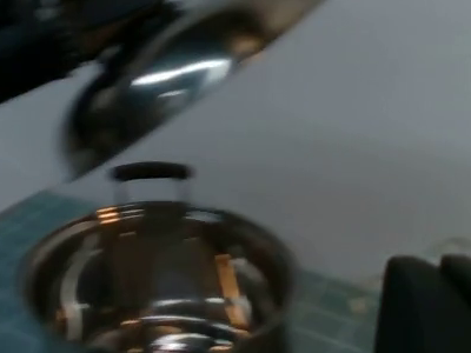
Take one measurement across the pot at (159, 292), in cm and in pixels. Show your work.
Real size ≈ 21.9 cm
Opposite edges: (21, 272), (292, 272)
Apparent size = 292 - 21 = 271 px
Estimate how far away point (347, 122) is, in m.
0.745
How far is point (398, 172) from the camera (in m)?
0.734
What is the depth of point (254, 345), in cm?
49.1
